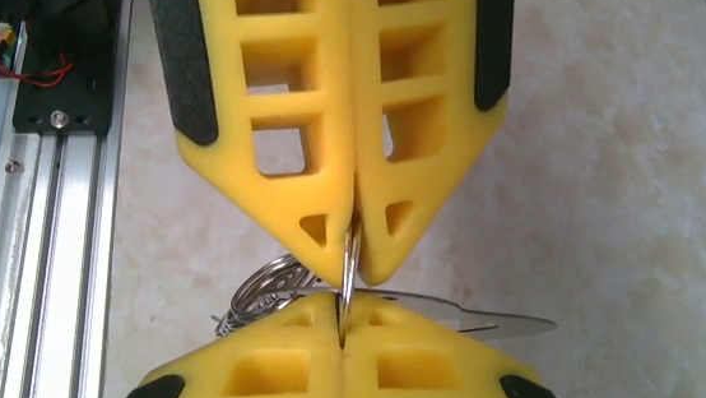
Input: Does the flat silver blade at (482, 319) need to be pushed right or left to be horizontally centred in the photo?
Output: Left
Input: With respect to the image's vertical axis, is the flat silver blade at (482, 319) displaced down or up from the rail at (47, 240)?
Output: Down
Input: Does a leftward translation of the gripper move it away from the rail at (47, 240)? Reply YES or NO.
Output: NO
